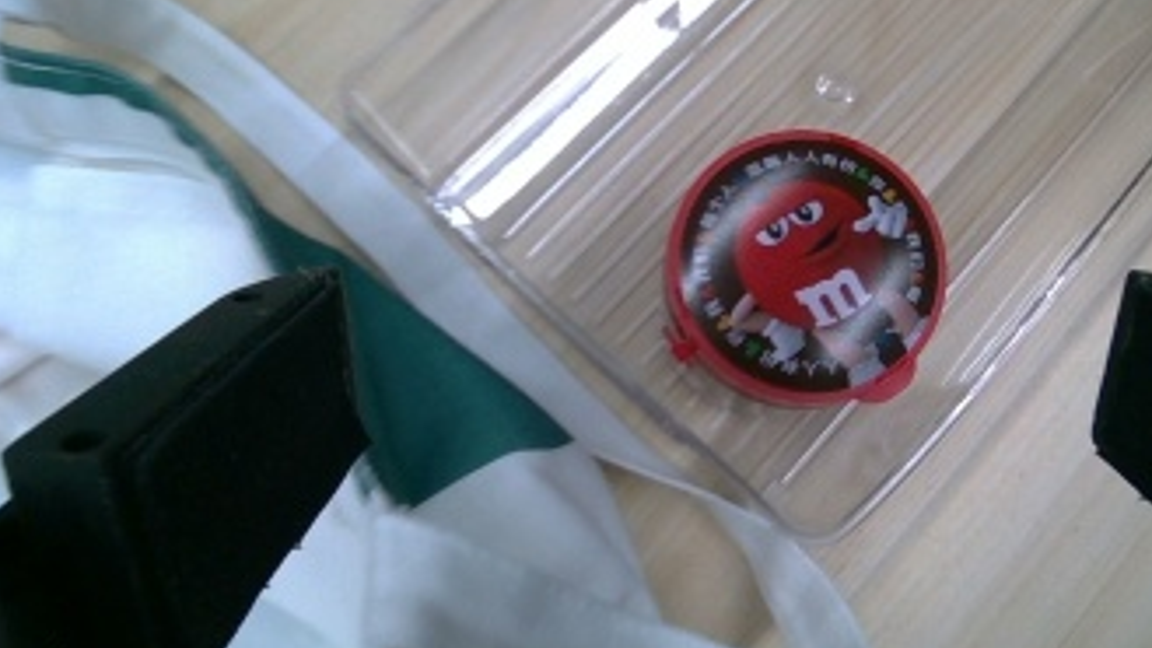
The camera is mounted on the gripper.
From the image, the width of the round red candy tin at (803, 250) is estimated at 2.5 inches.
